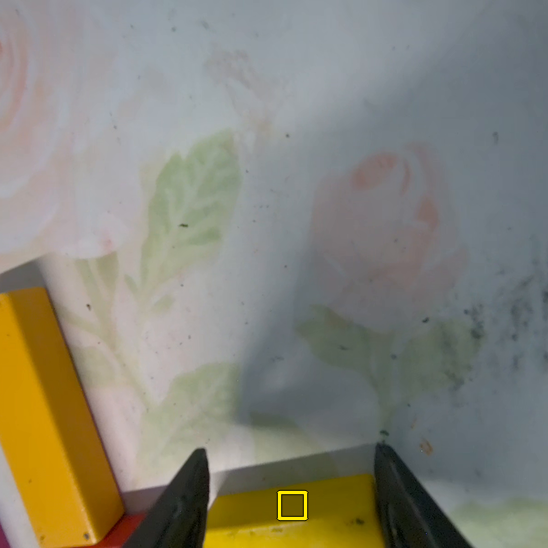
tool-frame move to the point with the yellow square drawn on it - 0.0 in left, 0.6 in down, 0.2 in back
